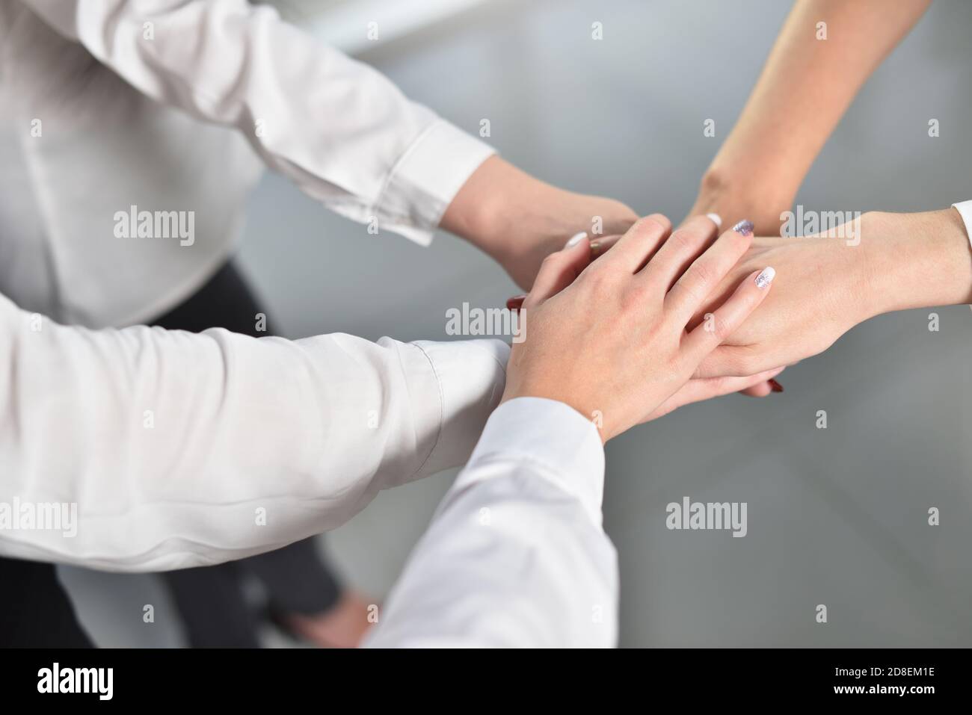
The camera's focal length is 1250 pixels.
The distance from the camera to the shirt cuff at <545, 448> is 85 centimetres.
